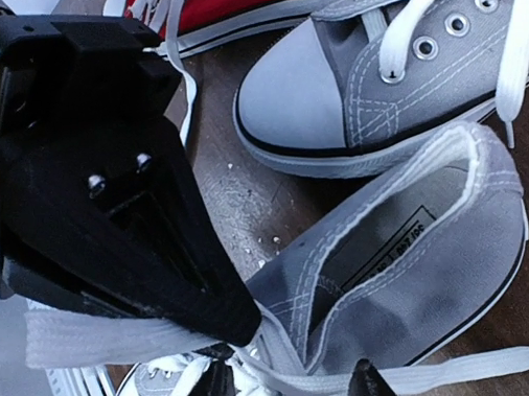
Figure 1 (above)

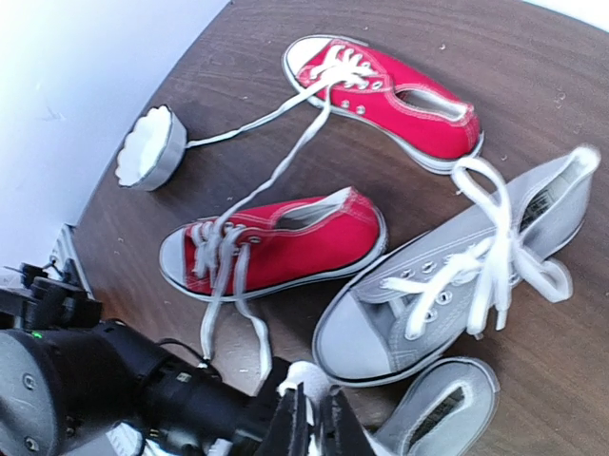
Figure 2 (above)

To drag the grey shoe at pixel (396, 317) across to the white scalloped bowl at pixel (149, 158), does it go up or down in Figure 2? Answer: up
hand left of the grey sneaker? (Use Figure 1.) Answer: yes
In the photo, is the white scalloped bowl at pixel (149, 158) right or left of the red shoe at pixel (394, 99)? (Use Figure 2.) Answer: left
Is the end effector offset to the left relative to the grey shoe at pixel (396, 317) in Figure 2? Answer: yes
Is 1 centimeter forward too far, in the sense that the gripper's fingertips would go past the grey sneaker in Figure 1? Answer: no
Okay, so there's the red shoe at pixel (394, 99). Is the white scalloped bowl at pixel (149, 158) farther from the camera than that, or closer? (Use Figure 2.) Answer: farther
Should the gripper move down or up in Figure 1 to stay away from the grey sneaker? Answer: down
